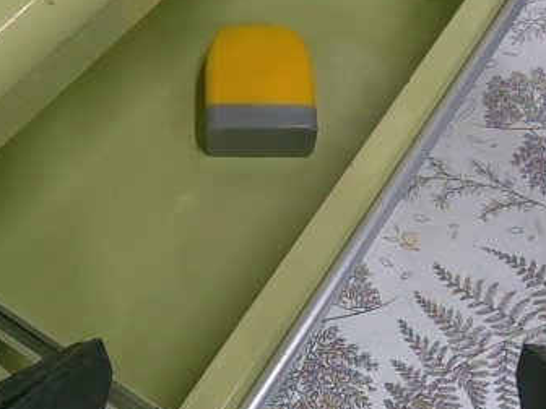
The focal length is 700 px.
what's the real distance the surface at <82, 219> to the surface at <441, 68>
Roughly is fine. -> 0.14 m.
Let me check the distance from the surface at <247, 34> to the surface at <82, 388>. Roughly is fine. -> 0.19 m.
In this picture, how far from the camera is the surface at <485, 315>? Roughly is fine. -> 0.34 m.
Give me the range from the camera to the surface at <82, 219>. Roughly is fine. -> 0.27 m.
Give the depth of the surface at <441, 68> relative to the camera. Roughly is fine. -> 0.24 m.
